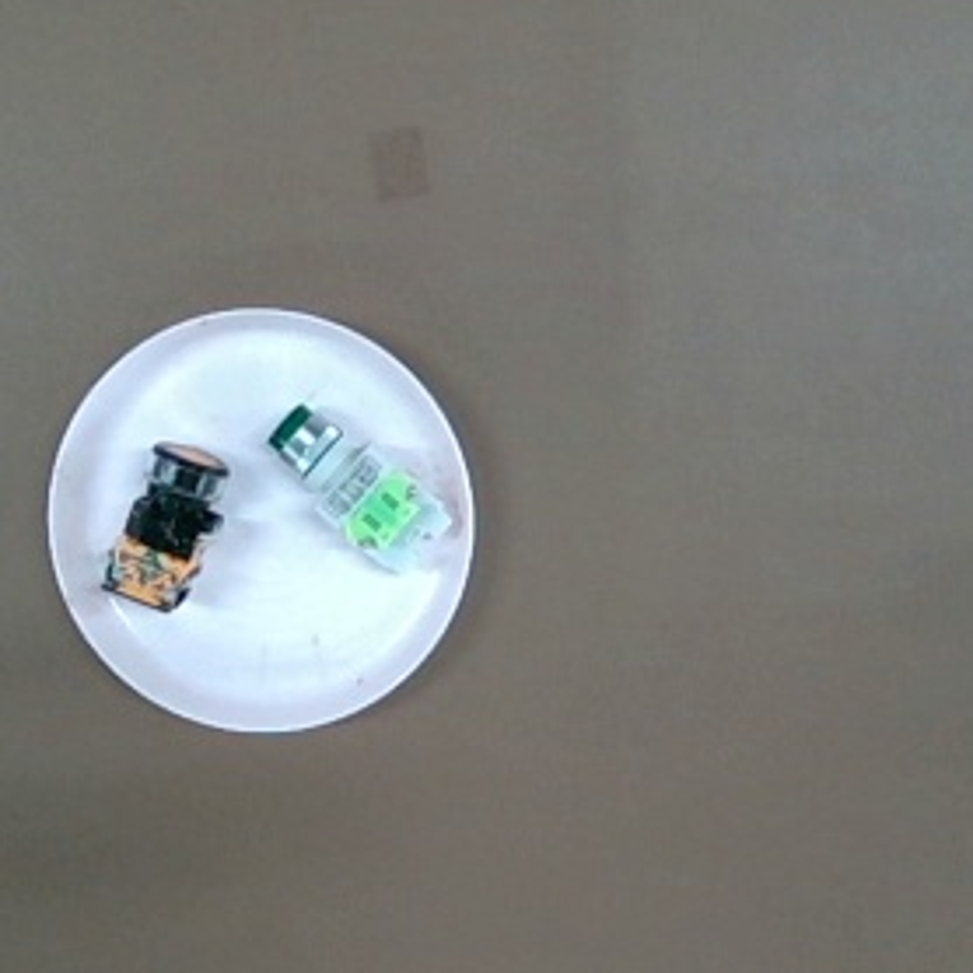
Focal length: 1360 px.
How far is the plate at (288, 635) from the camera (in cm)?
59.7
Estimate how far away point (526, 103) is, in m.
0.587
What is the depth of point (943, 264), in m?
0.591
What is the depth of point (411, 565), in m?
0.595
